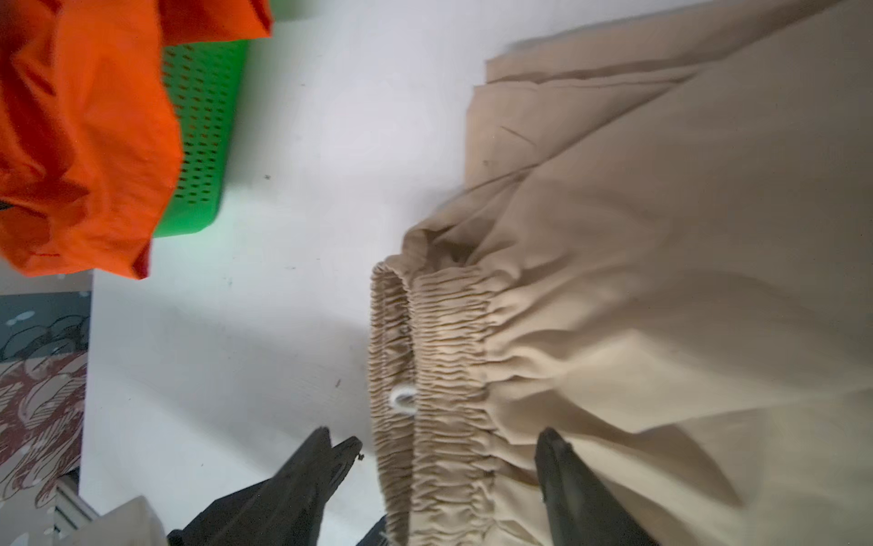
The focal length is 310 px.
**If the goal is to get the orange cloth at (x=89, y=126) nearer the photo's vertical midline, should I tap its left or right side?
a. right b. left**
b

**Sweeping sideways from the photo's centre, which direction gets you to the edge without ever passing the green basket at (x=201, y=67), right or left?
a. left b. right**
b

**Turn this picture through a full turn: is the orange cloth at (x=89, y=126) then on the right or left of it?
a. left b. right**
a

